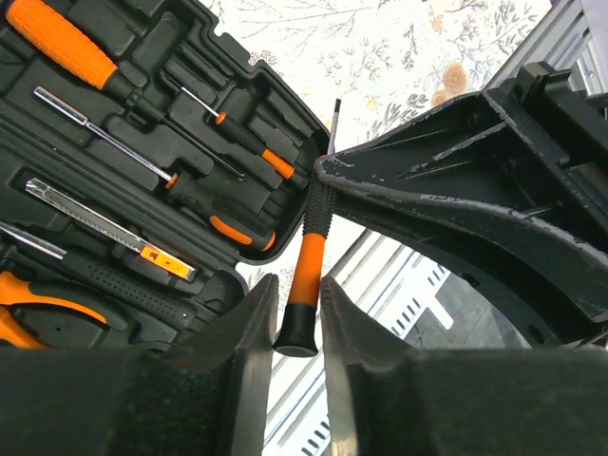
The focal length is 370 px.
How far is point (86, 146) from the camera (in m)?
0.26
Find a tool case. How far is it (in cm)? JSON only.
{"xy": [161, 42], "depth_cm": 28.5}
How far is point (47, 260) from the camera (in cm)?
25.5
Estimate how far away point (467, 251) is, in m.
0.16
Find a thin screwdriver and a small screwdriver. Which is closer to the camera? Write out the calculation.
Thin screwdriver: at (294, 341), depth ≈ 12.8 cm
Small screwdriver: at (235, 220), depth ≈ 29.6 cm
Compare the depths: 12.8 < 29.6
Closer to the camera: thin screwdriver
